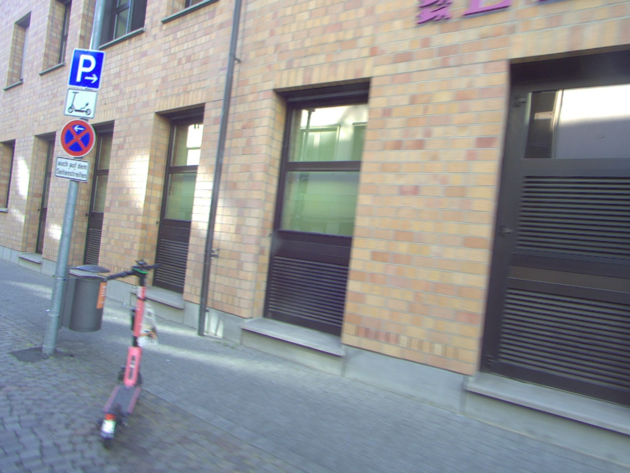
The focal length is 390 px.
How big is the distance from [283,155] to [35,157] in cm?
903

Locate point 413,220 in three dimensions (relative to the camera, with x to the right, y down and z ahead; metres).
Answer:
(1.10, -0.17, 4.34)

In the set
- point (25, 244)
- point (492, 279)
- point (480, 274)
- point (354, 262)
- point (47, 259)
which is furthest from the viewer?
point (25, 244)

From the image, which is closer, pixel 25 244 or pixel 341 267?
pixel 341 267

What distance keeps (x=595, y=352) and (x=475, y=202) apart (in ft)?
5.87

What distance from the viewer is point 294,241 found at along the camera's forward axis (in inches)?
219

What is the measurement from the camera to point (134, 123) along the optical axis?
7.71 meters

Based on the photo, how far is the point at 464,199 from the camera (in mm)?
4119

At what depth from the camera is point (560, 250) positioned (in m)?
3.94

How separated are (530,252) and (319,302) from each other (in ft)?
8.51

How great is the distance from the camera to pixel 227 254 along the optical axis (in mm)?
5766

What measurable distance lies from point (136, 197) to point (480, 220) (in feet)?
20.2

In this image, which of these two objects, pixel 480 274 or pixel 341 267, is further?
pixel 341 267

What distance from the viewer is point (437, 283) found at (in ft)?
13.7

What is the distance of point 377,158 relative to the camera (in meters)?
4.65

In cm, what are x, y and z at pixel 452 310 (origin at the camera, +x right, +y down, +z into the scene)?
(145, 75, 406)

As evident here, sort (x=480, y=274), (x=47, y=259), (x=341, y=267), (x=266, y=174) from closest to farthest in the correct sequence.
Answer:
(x=480, y=274), (x=341, y=267), (x=266, y=174), (x=47, y=259)

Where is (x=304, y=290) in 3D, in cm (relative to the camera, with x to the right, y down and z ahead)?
(-14, 73, 538)

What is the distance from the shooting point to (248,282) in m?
5.47

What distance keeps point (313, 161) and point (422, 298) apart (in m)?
2.42

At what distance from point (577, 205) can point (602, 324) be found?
1141mm

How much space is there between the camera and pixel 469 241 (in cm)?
405

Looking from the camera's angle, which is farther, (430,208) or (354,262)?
(354,262)
